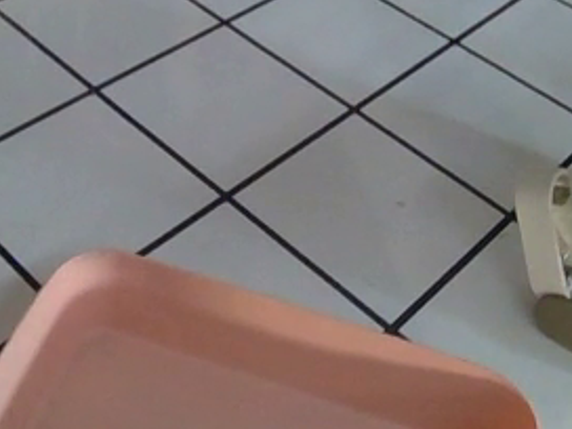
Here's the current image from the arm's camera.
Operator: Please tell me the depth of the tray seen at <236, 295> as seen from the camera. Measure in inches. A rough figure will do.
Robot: 12in
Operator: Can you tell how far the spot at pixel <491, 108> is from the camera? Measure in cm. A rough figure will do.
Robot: 48cm
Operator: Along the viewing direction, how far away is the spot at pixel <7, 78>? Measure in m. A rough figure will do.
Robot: 0.43m
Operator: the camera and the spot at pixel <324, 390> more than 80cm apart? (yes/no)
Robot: No
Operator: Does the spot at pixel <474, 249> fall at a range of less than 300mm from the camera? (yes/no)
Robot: No
